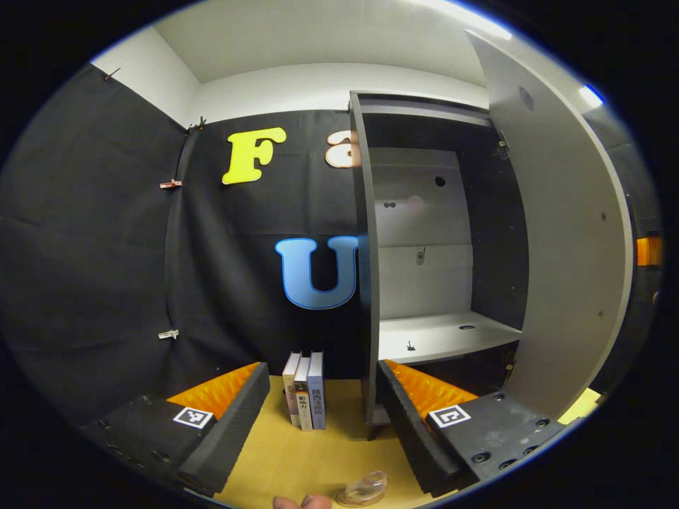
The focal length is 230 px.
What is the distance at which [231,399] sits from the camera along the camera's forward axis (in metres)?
0.087

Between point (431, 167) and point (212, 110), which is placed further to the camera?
point (212, 110)

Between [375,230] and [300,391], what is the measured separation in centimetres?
43.1

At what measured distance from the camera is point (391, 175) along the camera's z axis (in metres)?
0.654

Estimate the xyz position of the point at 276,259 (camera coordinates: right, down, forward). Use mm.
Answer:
(-229, 19, 807)

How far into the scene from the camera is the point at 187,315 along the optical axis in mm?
752

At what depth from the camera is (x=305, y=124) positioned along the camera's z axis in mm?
856

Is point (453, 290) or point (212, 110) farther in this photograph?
point (212, 110)

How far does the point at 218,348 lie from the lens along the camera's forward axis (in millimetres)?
764

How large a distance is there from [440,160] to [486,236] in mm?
329

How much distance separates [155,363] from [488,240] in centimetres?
122.6

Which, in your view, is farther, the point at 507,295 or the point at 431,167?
the point at 431,167

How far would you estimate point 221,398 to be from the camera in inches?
3.37

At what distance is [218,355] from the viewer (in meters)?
0.762

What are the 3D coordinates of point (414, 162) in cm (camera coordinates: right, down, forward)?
(24.8, -34.0, 65.5)

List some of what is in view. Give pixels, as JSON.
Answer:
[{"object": "wooden tabletop", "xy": [295, 459]}, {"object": "person", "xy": [307, 505]}, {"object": "tall grey cabinet", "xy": [364, 283]}, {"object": "flat round disc", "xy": [364, 490]}]

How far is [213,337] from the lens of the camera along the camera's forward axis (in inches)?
30.22

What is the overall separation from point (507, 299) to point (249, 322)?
852 mm
